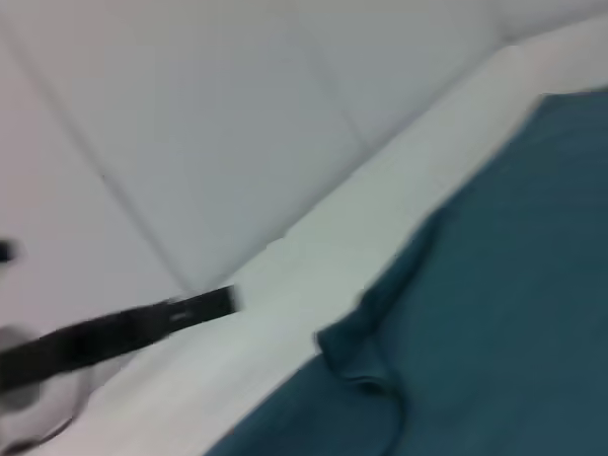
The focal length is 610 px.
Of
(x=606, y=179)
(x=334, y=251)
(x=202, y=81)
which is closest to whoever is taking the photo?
(x=606, y=179)

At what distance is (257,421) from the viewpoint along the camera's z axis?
1.620 feet

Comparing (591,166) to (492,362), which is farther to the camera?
(591,166)

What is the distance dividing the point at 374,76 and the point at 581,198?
1.866ft

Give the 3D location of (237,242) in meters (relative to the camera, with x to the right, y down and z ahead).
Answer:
(-0.101, 0.022, 0.932)

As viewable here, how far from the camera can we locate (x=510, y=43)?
1.174 metres

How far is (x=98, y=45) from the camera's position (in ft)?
2.665

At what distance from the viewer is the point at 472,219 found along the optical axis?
615 mm

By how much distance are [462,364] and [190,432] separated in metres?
0.276

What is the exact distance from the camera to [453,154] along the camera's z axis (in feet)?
2.700

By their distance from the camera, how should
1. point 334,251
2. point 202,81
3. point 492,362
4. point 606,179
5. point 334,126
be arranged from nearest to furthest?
point 492,362, point 606,179, point 334,251, point 202,81, point 334,126

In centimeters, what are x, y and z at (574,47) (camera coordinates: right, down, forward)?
(40.7, -27.3, 93.4)

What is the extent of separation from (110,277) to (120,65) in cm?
28.6

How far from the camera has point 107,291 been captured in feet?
2.753

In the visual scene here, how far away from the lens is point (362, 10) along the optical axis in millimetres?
1022

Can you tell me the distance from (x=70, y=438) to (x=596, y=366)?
1.946ft

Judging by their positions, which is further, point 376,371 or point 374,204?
point 374,204

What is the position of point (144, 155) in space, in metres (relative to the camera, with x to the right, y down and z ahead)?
(-0.221, -0.101, 0.854)

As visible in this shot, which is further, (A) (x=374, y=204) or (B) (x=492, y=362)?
(A) (x=374, y=204)

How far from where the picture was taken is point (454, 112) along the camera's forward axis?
0.984 m

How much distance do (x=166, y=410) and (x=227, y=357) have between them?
0.268ft

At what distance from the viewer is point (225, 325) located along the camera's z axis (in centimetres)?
74.7

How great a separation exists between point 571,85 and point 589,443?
596mm
